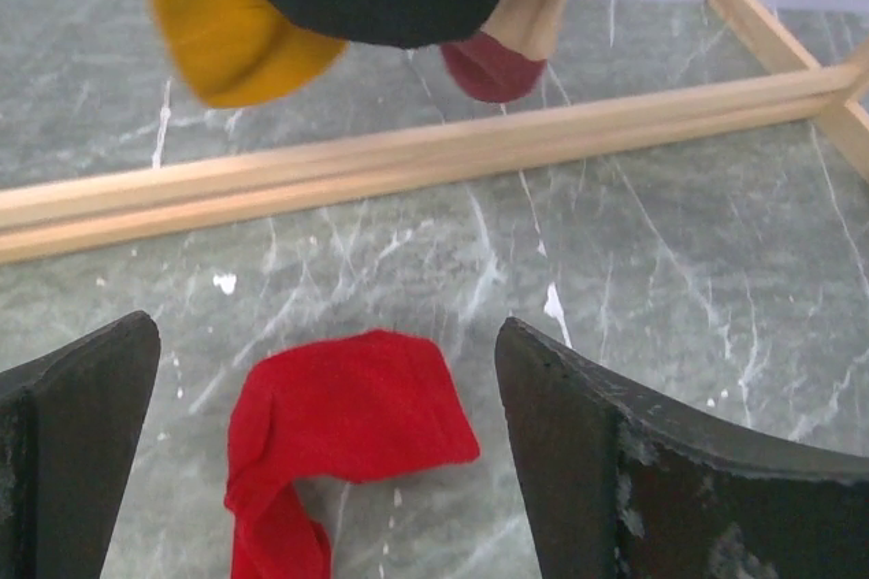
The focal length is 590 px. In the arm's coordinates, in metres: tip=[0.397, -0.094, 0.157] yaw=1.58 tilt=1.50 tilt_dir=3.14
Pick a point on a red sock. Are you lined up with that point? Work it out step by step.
Red sock: pixel (348, 411)
Going straight down, the gripper lands at: (299, 432)
Gap right in the image ~ 0.019 m
Gap up in the image ~ 0.010 m
Image right, in the arm's axes = (cos(yaw), sin(yaw)) = (cos(1.58), sin(1.58)) = (-0.009, 1.000)
Image up, in the arm's axes = (-sin(yaw), cos(yaw)) = (-1.000, -0.009)
Move = gap right * image right + gap up * image up = 0.019 * (-0.009, 1.000) + 0.010 * (-1.000, -0.009) = (-0.010, 0.019) m
Target = tip + move = (0.397, -0.094) + (-0.010, 0.019) = (0.387, -0.075) m
Length of the move = sqrt((-0.010)**2 + 0.019**2) = 0.021 m
Lined up (within 0.02 m)? 0.021 >= 0.02, so no
